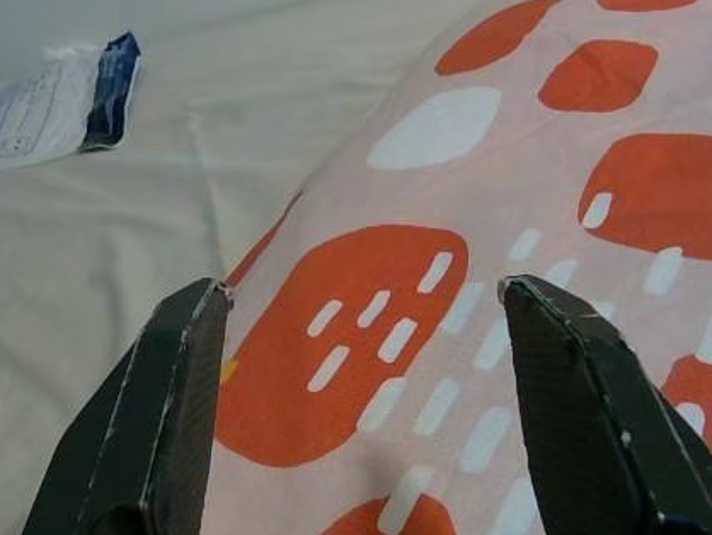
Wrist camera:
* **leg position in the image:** Not in the image
